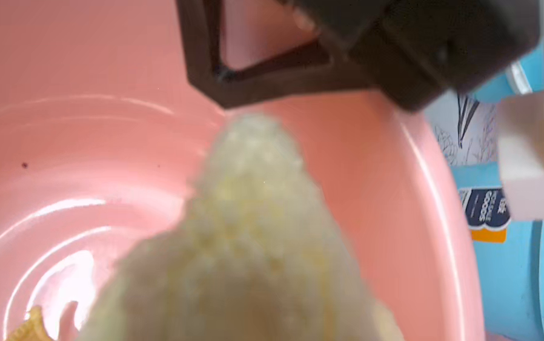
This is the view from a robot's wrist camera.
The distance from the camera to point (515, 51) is 0.059 meters.
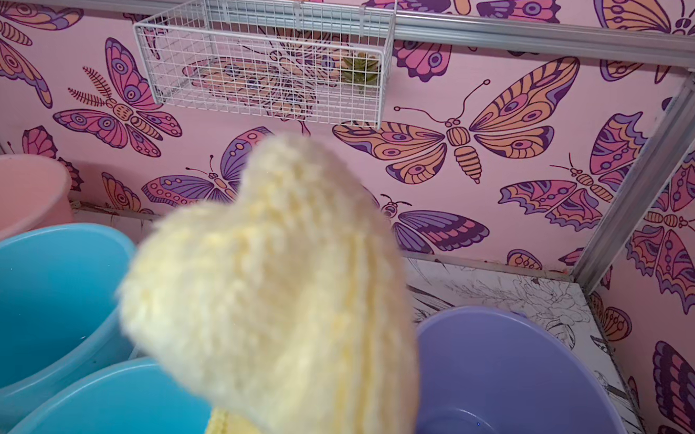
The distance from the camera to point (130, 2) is 0.501 meters.
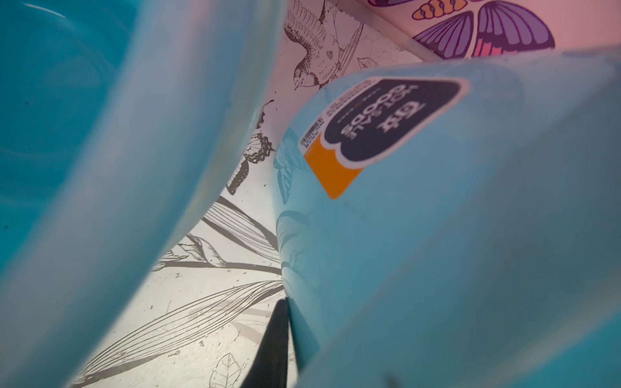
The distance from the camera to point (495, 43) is 0.296 meters.
